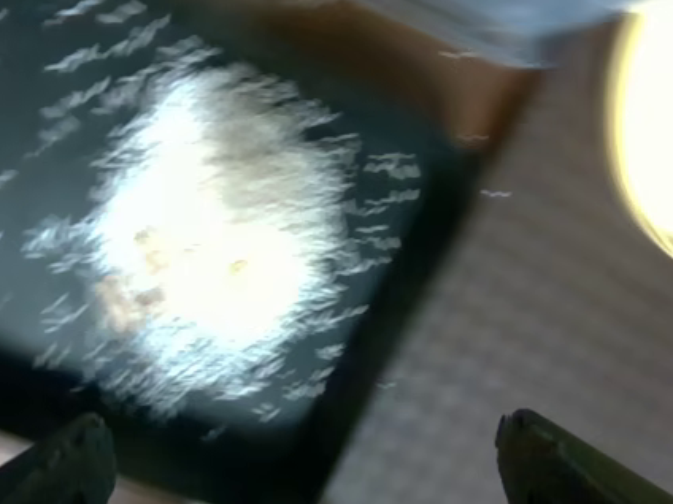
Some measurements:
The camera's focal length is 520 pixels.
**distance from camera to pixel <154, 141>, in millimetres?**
218

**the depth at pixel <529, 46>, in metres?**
0.241

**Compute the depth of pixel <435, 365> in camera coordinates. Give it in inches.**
10.6

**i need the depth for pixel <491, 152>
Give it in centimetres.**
25.4

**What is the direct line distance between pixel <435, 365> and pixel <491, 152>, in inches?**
4.3

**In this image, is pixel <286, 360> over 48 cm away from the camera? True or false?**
False

